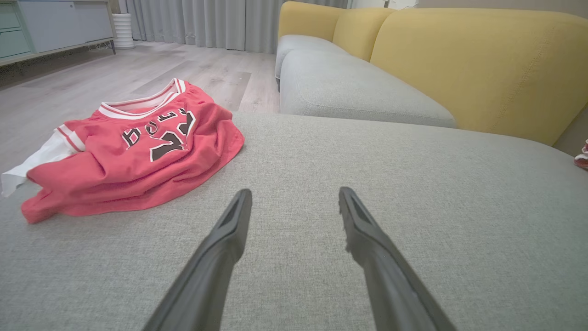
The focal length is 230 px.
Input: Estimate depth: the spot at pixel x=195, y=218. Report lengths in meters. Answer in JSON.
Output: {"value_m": 0.215}
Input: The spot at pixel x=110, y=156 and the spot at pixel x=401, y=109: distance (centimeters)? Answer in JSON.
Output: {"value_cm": 74.8}
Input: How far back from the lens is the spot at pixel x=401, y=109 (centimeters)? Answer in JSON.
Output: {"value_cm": 71.2}
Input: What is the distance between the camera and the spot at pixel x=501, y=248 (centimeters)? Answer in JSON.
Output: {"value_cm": 22.7}
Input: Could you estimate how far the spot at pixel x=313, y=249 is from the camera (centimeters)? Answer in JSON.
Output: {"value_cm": 20.4}
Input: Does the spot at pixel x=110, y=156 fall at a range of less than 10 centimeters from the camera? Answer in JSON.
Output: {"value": false}
